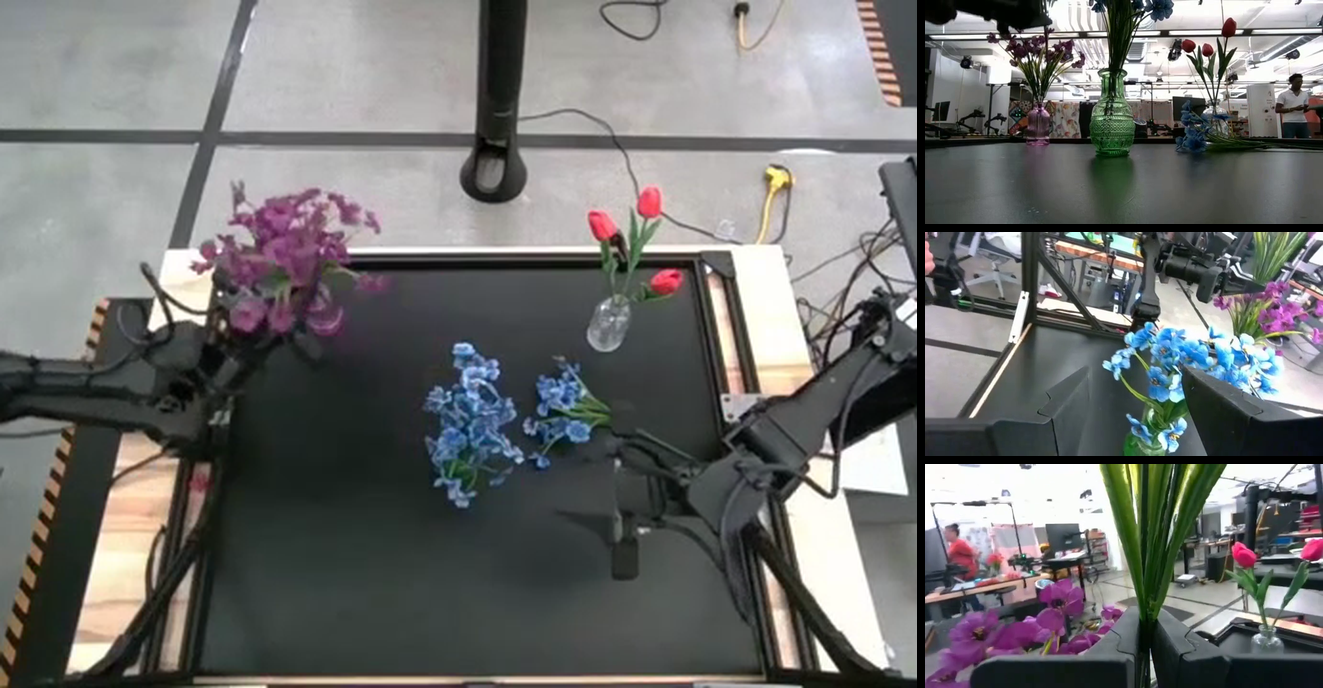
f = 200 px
The left/right gap between the gripper fingers and the blue flowers seen at (1186, 359) measures 52 mm right.
The remaining forward travel before the fingers are even with the blue flowers seen at (1186, 359) is 84 mm.
